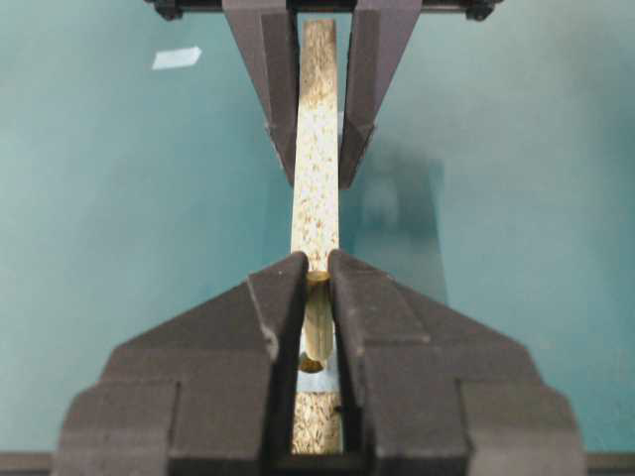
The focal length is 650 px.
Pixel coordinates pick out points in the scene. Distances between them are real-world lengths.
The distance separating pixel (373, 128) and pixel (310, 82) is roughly 0.033 m.
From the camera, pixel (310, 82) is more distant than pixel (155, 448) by 0.201 m.
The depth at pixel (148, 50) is 0.401 m.
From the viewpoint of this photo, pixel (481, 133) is 0.320 m away.
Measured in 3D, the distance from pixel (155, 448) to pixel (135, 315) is 0.196 m.
